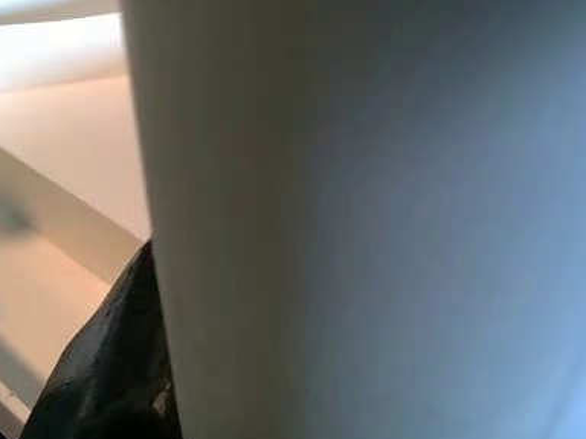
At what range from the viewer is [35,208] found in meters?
0.19

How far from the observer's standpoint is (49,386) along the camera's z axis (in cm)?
6.7

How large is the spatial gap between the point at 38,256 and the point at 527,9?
0.17 m

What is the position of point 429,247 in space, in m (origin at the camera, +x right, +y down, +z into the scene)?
(0.012, 0.002, 0.053)

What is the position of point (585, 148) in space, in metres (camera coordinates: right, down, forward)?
(0.025, -0.006, 0.051)

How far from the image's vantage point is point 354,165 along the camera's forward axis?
5.0cm

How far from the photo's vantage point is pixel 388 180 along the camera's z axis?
0.05 metres

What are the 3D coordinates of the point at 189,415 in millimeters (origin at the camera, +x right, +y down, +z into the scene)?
(-10, 19, 63)

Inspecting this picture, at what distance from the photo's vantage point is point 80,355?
68 mm

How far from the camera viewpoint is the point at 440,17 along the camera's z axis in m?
0.04

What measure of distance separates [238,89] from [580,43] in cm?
2.7

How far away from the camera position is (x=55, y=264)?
0.590ft

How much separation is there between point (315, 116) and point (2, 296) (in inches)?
5.75

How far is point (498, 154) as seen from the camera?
0.05 metres

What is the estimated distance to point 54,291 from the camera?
0.560ft

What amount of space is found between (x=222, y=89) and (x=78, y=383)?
0.04 m
